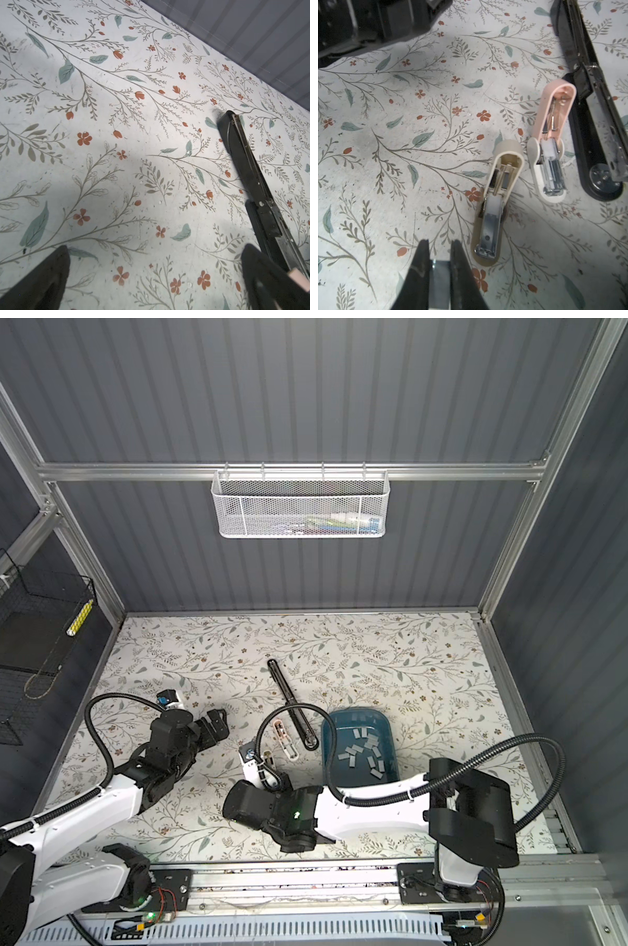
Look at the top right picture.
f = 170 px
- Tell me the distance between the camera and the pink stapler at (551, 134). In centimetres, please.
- 20.2 cm
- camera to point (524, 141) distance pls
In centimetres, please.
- 22.6 cm
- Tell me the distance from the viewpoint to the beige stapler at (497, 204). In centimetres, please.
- 17.5 cm
